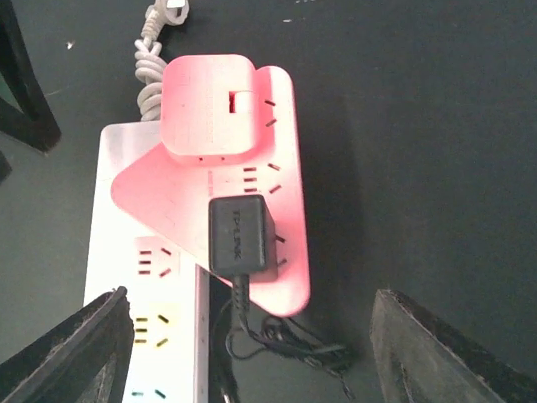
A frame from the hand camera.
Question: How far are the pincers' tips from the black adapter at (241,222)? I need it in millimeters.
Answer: 77 mm.

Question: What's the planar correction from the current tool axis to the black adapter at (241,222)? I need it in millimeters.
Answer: Left: 4 mm; down: 21 mm.

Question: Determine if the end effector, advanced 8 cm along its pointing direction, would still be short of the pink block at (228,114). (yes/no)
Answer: Yes.

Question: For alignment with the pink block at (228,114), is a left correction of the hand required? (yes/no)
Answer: Yes.

